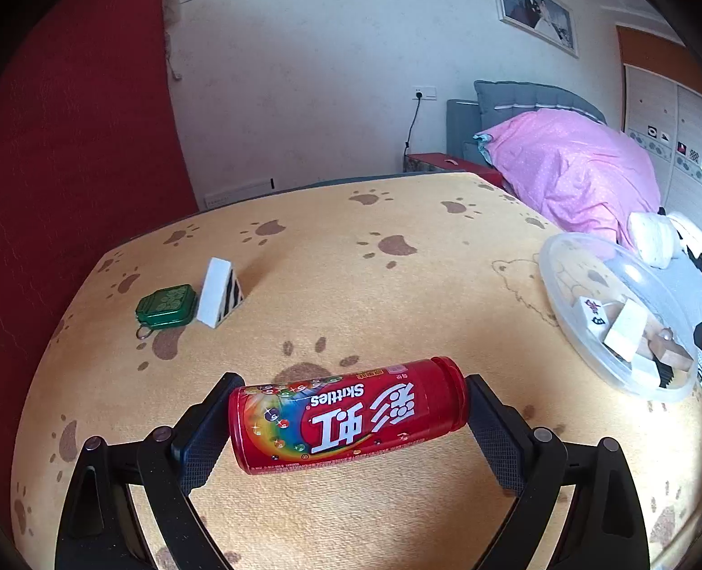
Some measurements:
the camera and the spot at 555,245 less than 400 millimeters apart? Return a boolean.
true
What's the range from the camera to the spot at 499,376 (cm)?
The camera is 16.3 centimeters from the spot at 499,376.
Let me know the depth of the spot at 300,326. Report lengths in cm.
The spot at 300,326 sits about 21.4 centimeters away.
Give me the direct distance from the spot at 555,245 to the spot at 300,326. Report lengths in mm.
That's roughly 261 millimeters.
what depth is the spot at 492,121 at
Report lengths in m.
1.271 meters.
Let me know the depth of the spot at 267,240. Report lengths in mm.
322 millimeters.
